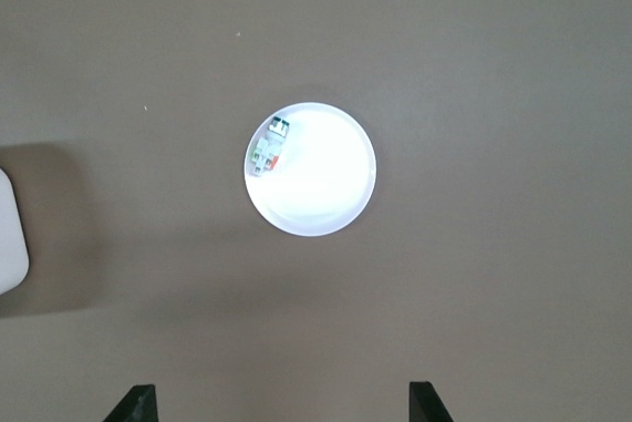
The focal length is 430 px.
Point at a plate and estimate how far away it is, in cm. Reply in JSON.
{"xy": [320, 184], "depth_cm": 61.5}
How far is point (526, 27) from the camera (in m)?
0.573
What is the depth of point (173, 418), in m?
0.689
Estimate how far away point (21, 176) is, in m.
0.633
